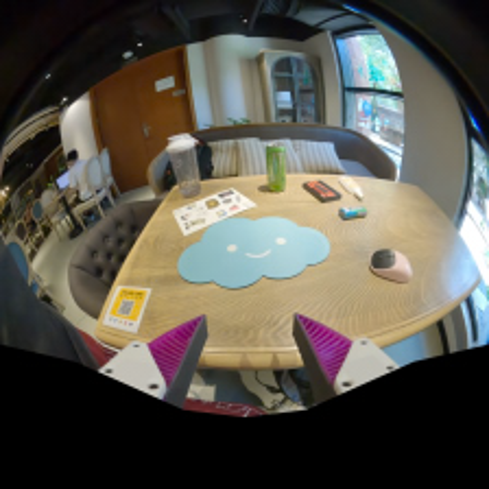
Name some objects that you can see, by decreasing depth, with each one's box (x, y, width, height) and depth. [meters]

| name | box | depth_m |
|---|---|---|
| white chair | [100, 148, 20, 48] | 2.319 |
| white chair | [72, 157, 44, 72] | 1.813 |
| striped pillow | [207, 140, 31, 39] | 1.354 |
| striped pillow | [236, 138, 30, 39] | 1.243 |
| striped pillow | [293, 140, 52, 35] | 1.206 |
| striped pillow | [262, 140, 44, 32] | 1.193 |
| brown tufted armchair | [68, 199, 94, 120] | 0.562 |
| white sticker sheet | [172, 188, 83, 48] | 0.524 |
| clear plastic pitcher | [166, 135, 35, 64] | 0.503 |
| green drink can | [266, 144, 20, 48] | 0.498 |
| teal cylindrical battery | [338, 207, 29, 13] | 0.433 |
| blue cloud-shaped placemat | [177, 216, 153, 72] | 0.395 |
| yellow QR code card | [103, 286, 48, 48] | 0.305 |
| pink computer mouse | [371, 249, 42, 35] | 0.294 |

